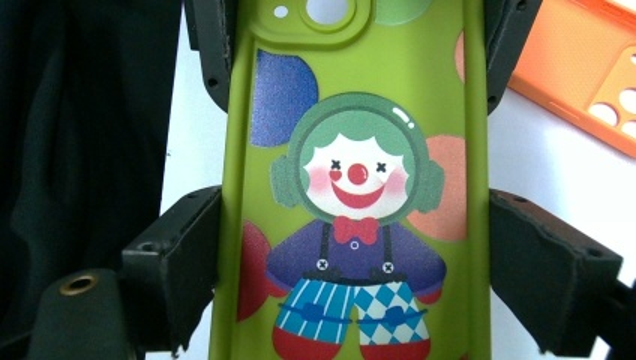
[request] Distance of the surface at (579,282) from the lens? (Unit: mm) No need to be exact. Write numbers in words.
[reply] Fifty-six millimetres
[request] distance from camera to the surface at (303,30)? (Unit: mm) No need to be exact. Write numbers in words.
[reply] Eighty-six millimetres
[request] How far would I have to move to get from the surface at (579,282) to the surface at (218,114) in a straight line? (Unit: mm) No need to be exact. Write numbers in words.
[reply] One hundred seventy-nine millimetres
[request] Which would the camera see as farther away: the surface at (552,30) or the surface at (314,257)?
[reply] The surface at (552,30)
